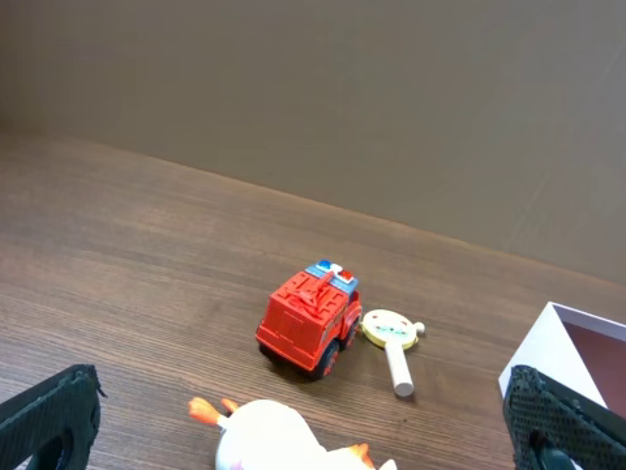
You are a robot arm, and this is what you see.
The Euclidean distance from the gripper fingertips to the red toy is 20.4 centimeters.
